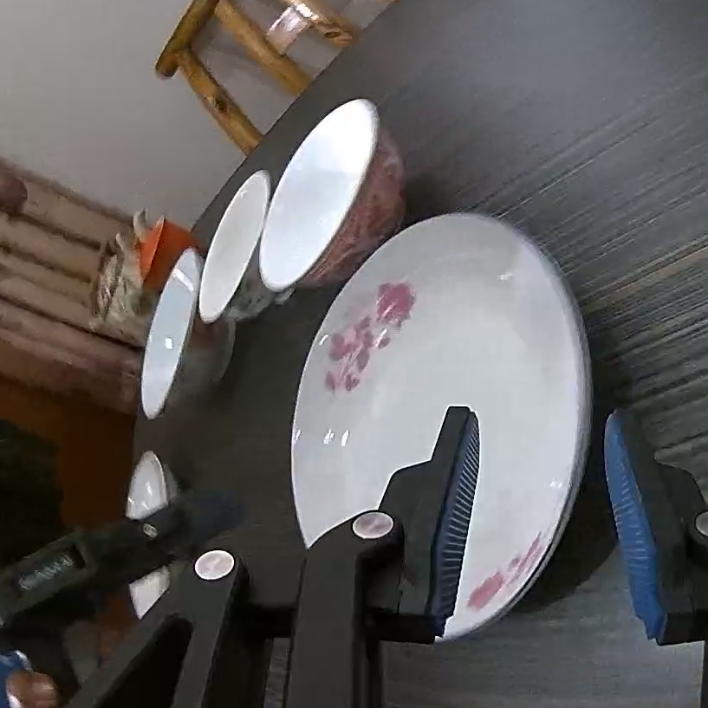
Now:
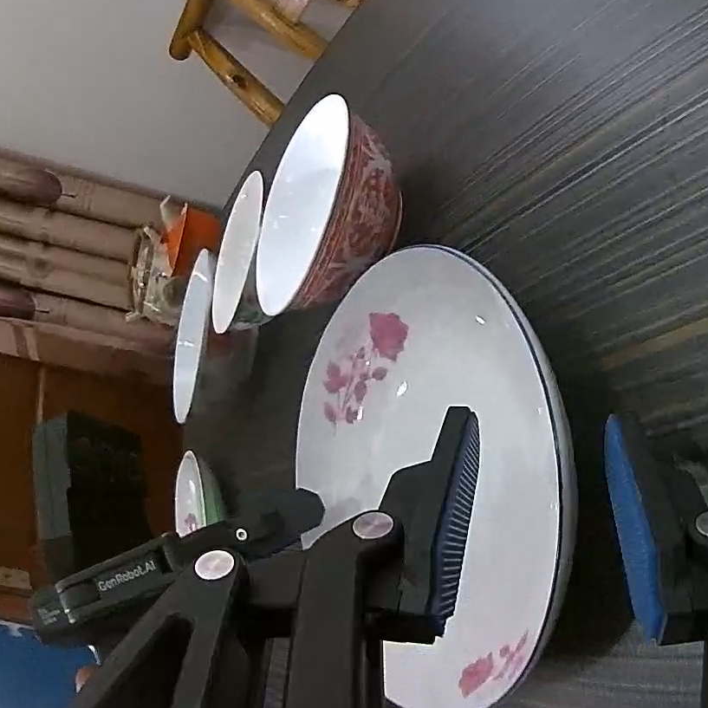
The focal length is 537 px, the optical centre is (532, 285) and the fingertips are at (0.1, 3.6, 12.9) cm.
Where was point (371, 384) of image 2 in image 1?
[373, 351]
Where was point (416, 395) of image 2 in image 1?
[415, 358]
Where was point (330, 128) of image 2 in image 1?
[352, 125]
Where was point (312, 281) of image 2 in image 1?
[331, 252]
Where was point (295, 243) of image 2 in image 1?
[310, 223]
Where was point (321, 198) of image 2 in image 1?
[342, 180]
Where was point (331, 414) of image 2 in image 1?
[331, 382]
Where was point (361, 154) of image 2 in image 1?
[383, 147]
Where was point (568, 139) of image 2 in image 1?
[549, 152]
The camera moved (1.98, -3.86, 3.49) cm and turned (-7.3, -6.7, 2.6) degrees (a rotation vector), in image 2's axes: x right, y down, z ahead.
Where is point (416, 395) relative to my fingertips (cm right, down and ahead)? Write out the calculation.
Same point in image 1: (415, 358)
Lens distortion: small
Corrected for the turn = (415, 358) rotated by (7.3, 6.7, -2.6) degrees = (482, 292)
Parallax in y = 292 − 395 = -103 px
Pixels from centre = 292 − 285 = 7 px
Depth = (focal length × move down − pixels from centre × move ahead) / parallax = (537 × (-3.86) − 7 × 3.49) / (-103) = (-2072.82 − 24.43) / (-103) = -2097.25 / (-103) = 20.4 cm
Right of the camera ≈ -4.5 cm
Down from the camera ≈ 4.3 cm
From the fingertips = (right, down, depth) − fingertips = (-4.5, 4.3, 20.4) − (0.1, 3.6, 12.9) = (-4.6, 0.7, 7.5) cm
Between the fingers? no
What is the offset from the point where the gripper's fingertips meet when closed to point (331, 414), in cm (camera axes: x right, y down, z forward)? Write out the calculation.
Same point in image 1: (331, 382)
Lens distortion: large, but it has little effect on this depth
Corrected for the turn = (331, 382) rotated by (7.3, 6.7, -2.6) degrees = (405, 318)
Parallax in y = 318 − 414 = -96 px
Pixels from centre = 318 − 285 = 33 px
Depth = (focal length × move down − pixels from centre × move ahead) / parallax = (537 × (-3.86) − 33 × 3.49) / (-96) = (-2072.82 − 115.17) / (-96) = -2187.99 / (-96) = 22.8 cm
Right of the camera ≈ -9.1 cm
Down from the camera ≈ 5.9 cm
From the fingertips = (right, down, depth) − fingertips = (-9.1, 5.9, 22.8) − (0.1, 3.6, 12.9) = (-9.2, 2.3, 9.9) cm
Between the fingers? no
